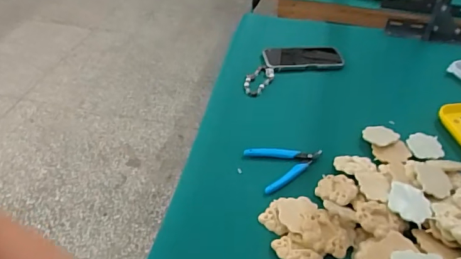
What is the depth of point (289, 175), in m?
0.657
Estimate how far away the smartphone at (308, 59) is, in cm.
92.3
